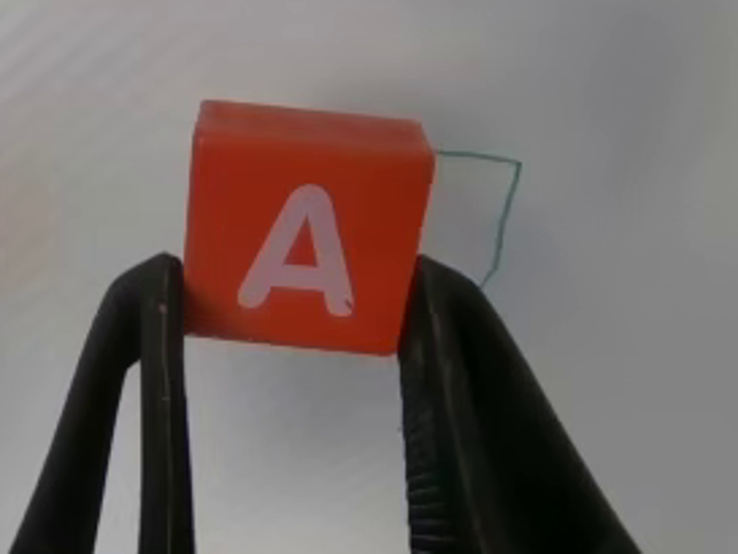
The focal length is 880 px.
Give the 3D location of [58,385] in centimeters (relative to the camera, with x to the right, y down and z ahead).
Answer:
(-7.1, 2.5, 19.1)

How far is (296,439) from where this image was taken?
0.20 meters

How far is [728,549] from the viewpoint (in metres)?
0.23

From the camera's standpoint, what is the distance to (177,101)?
0.556 ft

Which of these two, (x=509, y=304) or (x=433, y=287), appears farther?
(x=509, y=304)

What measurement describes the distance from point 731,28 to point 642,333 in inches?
2.51

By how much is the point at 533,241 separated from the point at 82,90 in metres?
0.10

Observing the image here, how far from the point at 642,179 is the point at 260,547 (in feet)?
0.40

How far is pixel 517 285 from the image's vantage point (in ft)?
0.64

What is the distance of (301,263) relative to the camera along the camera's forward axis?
0.12 meters

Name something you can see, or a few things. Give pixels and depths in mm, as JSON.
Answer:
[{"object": "block", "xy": [306, 225], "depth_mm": 116}]

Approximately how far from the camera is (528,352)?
201 millimetres

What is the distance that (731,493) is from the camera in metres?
0.22

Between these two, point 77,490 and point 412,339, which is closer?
point 77,490

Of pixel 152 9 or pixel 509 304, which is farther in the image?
pixel 509 304

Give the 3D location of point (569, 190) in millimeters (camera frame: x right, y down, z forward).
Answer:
(39, -17, 187)

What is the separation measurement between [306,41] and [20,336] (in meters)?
0.09

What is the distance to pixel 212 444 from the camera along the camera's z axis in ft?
0.66
